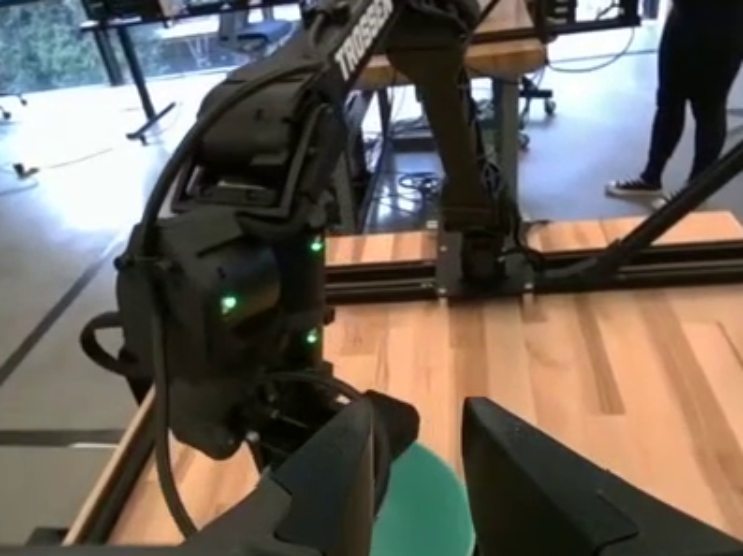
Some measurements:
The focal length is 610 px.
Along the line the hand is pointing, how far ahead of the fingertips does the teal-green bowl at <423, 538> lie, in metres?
0.259 metres
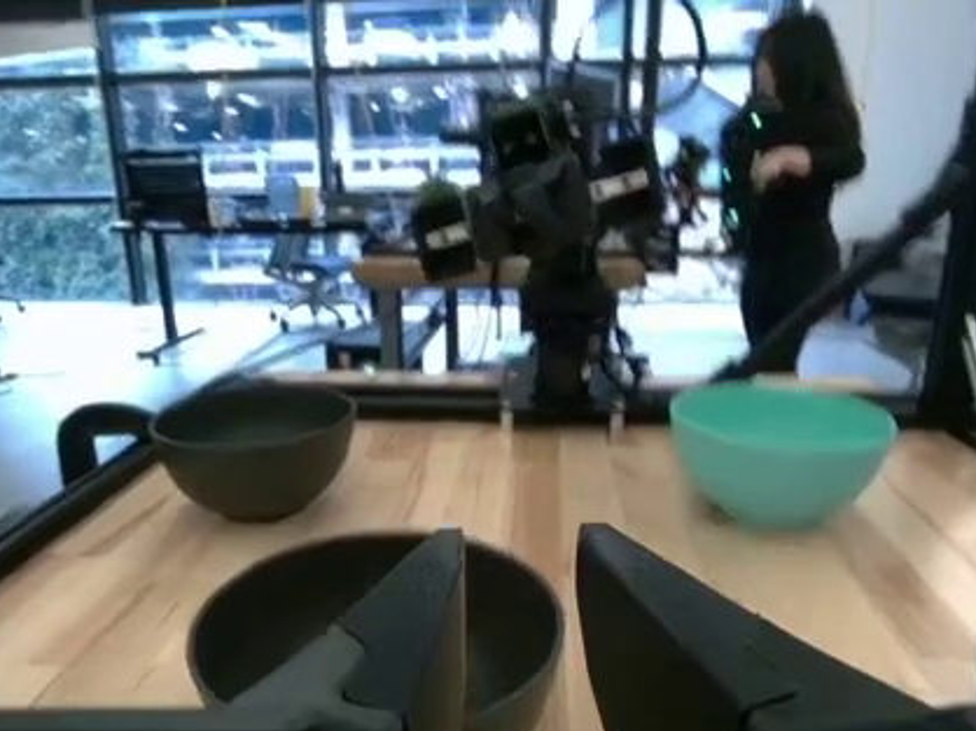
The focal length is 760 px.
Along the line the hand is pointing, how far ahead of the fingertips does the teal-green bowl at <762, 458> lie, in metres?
0.360 metres
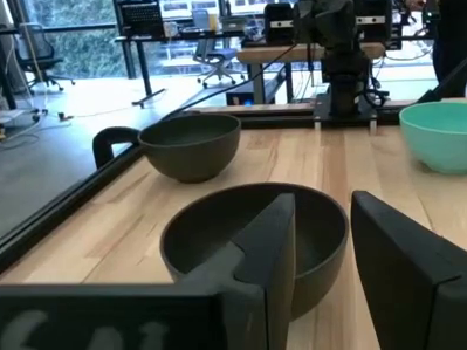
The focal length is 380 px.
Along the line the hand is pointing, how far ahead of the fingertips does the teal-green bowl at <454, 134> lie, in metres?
0.359 metres
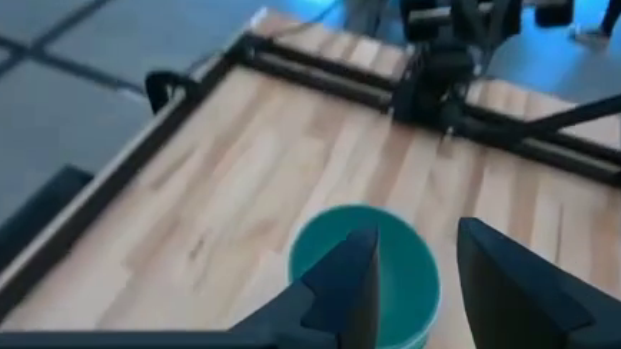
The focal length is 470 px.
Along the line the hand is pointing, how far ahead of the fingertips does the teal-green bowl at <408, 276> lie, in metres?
0.312 metres
